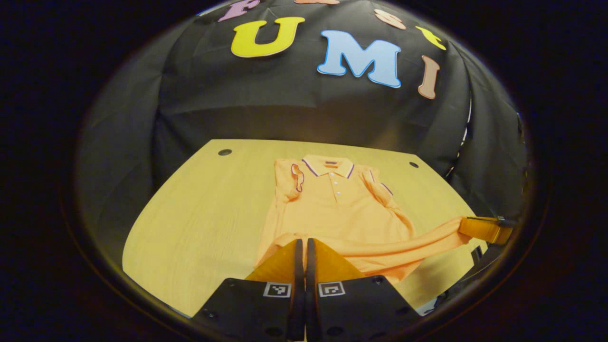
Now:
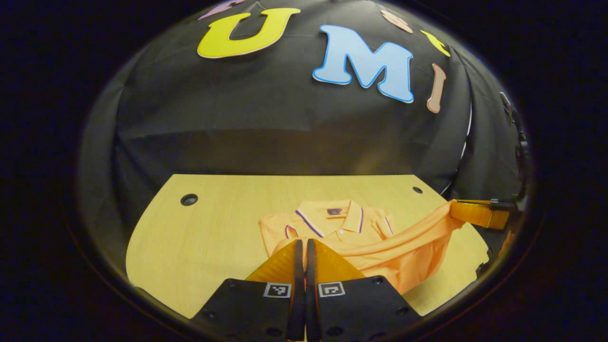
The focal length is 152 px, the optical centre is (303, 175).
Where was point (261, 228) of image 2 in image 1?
[275, 165]
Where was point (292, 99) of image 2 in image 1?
[303, 86]
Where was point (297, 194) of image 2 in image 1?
[304, 152]
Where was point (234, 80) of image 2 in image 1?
[261, 73]
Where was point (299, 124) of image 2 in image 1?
[308, 103]
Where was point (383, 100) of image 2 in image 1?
[373, 86]
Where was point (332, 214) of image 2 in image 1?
[328, 164]
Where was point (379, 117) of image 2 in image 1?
[372, 99]
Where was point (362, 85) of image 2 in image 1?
[354, 75]
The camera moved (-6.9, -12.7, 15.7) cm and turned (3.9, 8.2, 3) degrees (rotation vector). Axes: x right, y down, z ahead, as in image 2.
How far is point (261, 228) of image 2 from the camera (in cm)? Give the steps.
In image 1: (275, 165)
Lens distortion: too large to triangulate
Estimated depth ≈ 31.4 cm
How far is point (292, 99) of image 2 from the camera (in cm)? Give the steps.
In image 1: (303, 86)
Lens distortion: too large to triangulate
Estimated depth ≈ 41.1 cm
